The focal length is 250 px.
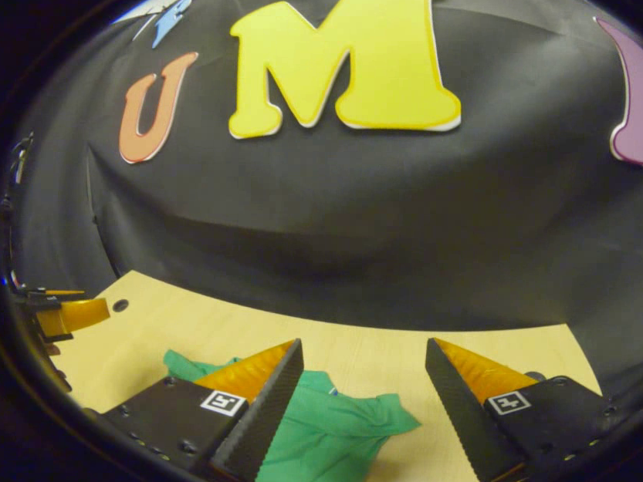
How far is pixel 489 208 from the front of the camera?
25.2 centimetres

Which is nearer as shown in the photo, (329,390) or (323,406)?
(323,406)

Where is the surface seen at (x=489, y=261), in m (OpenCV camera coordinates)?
(0.232, 0.033, 0.288)

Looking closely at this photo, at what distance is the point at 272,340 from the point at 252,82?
1.508ft

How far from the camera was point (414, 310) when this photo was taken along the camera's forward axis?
0.38 m

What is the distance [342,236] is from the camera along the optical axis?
35.3 cm

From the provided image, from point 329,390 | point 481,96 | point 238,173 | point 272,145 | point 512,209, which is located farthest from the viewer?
point 238,173

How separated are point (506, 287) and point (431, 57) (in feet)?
1.25

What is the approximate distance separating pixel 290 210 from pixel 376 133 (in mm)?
175

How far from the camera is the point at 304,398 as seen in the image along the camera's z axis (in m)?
0.26

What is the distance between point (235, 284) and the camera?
521 mm

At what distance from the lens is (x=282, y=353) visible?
0.12 metres

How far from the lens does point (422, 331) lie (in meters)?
0.36

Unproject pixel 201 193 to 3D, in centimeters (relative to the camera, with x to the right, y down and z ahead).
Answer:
(-23.1, -9.9, 42.0)

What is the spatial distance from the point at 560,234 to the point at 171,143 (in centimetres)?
70.0

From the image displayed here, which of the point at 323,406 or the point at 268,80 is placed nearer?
the point at 323,406

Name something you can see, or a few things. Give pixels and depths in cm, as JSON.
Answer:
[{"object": "table", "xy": [363, 340], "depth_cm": 36.2}]

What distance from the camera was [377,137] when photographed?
0.27 meters
